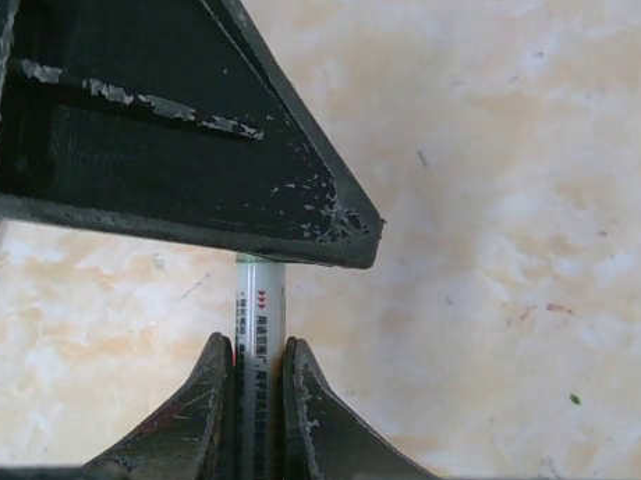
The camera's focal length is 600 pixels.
- Next, the distance between the point at (x=41, y=402) and the point at (x=427, y=156).
1) 0.440 m
2) 0.192 m
3) 0.291 m
- 2
- Next, the distance between the point at (x=184, y=185) and the point at (x=169, y=89).
1) 0.101 m
2) 0.032 m
3) 0.018 m
4) 0.057 m
- 3
- Next, the distance between the point at (x=611, y=199) and the point at (x=106, y=4).
1) 0.094 m
2) 0.052 m
3) 0.170 m
- 3
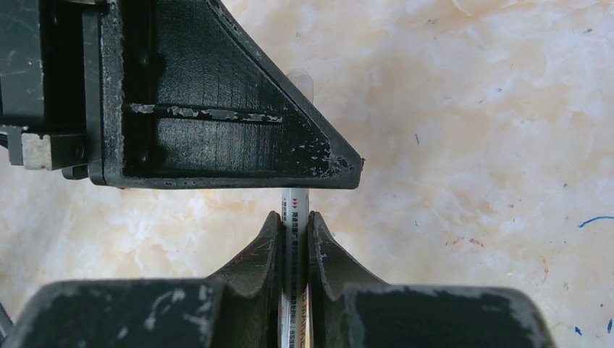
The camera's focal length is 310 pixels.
- Next, the distance between the point at (x=266, y=57) and the point at (x=163, y=130).
1) 0.020 m
2) 0.042 m
- 2
- Next, the distance between the point at (x=266, y=116) and the point at (x=95, y=109).
1) 0.050 m
2) 0.185 m
3) 0.096 m
- 1
- Next, the distance between the point at (x=103, y=229) and the point at (x=327, y=59).
1) 0.440 m
2) 1.195 m
3) 0.267 m
4) 0.725 m
- 3
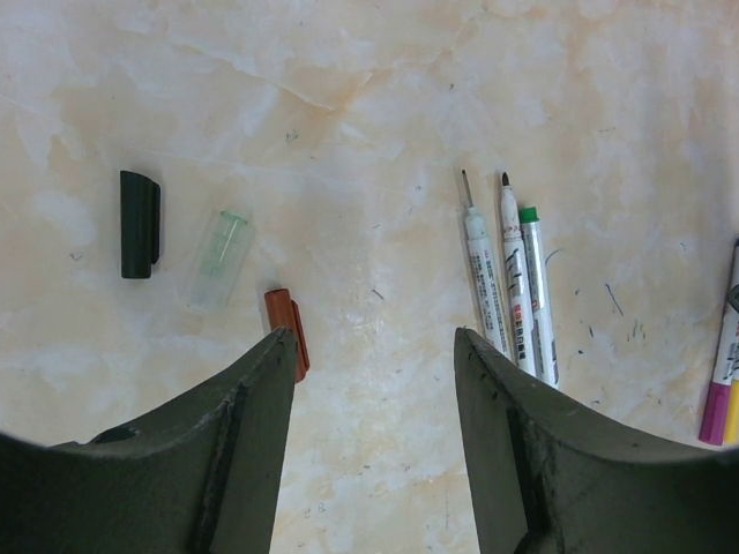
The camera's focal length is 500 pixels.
- Next, the distance between the point at (x=159, y=248) and the point at (x=385, y=178).
1) 0.106 m
2) 0.204 m
3) 0.754 m
4) 0.392 m
- 1
- Next, the distance between the point at (x=343, y=269) and the point at (x=183, y=206).
1) 0.161 m
2) 0.035 m
3) 0.342 m
4) 0.075 m
- 4
- Next, the distance between the point at (x=318, y=49) and the point at (x=706, y=275).
1) 0.129 m
2) 0.059 m
3) 0.283 m
- 3
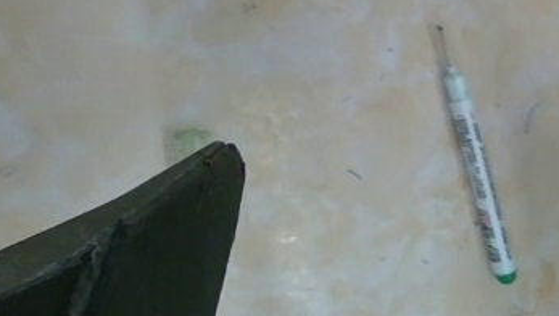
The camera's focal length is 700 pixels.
- Next, the distance between the point at (x=461, y=220) and the point at (x=397, y=266).
1) 0.018 m
2) 0.040 m
3) 0.087 m
- 2
- Next, the distance between the point at (x=335, y=213) and the point at (x=509, y=200).
1) 0.095 m
2) 0.324 m
3) 0.176 m
4) 0.052 m
- 1
- Next, the distance between the point at (x=84, y=89) and the point at (x=554, y=28).
1) 0.370 m
2) 0.609 m
3) 0.137 m
4) 0.225 m
- 4
